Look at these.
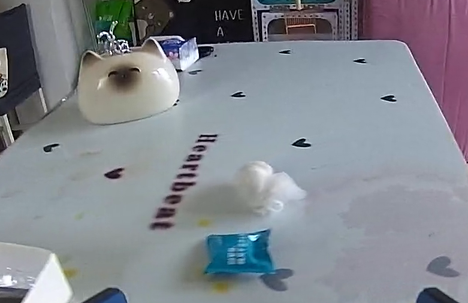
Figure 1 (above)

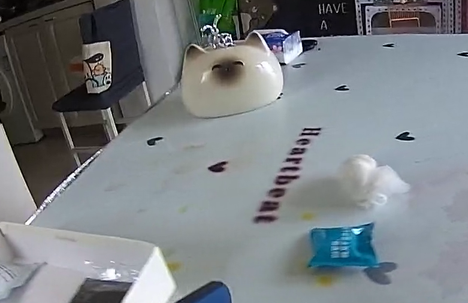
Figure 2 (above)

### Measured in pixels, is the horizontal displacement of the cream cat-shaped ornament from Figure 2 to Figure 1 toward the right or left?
left

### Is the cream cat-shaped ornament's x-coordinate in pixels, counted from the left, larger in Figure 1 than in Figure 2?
no

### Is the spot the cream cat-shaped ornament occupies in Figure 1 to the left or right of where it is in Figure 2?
left

